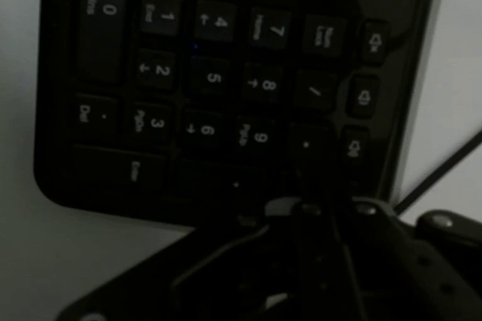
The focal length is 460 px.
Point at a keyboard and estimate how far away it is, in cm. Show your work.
Position in the image: (234, 24)
Edge pixels: (38, 71), (417, 71)
Size in the image = 417 − 38 = 379 px
Actual size ≈ 13.6 cm
Distance from the camera = focal length × actual size ÷ size in the image = 460 × 13.6 ÷ 379 = 16.5 cm
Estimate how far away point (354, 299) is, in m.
0.085
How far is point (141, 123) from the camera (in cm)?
16.8
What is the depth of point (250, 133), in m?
0.167
